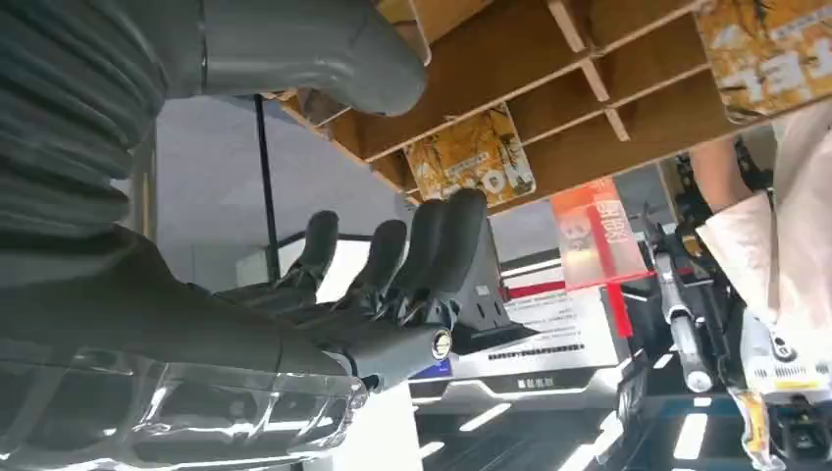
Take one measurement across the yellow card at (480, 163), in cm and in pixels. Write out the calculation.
Actual span ≈ 5.3 cm
Edges: (417, 188), (522, 147)
Span in the image = √((522 - 417)² + (188 - 147)²) = 113 px
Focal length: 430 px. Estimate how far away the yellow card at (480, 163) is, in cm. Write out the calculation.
Depth = focal length · actual span / span in the image = 430 · 5.3 / 113 = 20.2 cm
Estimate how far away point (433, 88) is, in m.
0.18
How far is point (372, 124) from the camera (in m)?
0.19
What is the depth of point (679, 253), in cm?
199.2
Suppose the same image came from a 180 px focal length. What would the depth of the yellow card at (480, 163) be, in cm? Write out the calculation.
Depth = focal length · actual span / span in the image = 180 · 5.3 / 113 = 8.4 cm
